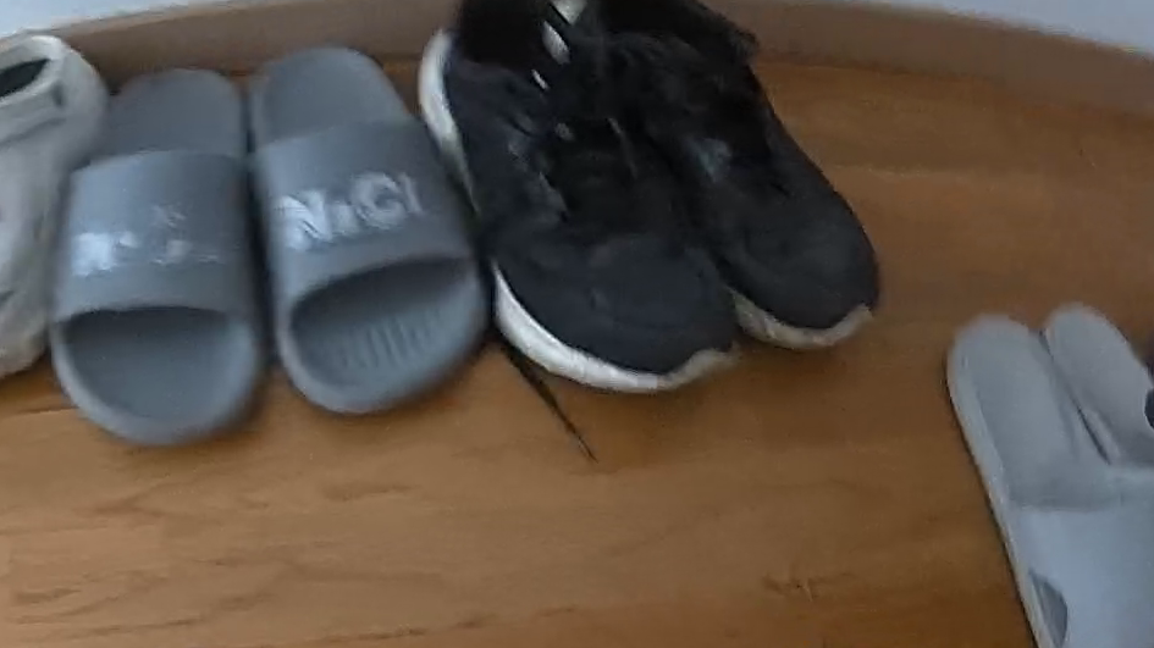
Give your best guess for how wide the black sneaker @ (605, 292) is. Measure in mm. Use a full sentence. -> For the black sneaker @ (605, 292), the width is 87 millimeters.
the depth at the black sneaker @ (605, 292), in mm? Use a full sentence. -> Looking through the camera, the black sneaker @ (605, 292) is about 417 millimeters away.
